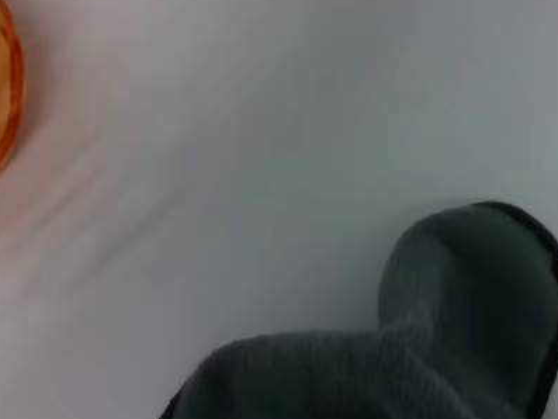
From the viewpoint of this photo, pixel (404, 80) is 34 cm away.
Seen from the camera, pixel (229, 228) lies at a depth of 34 cm.
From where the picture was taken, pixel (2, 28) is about 34 cm away.
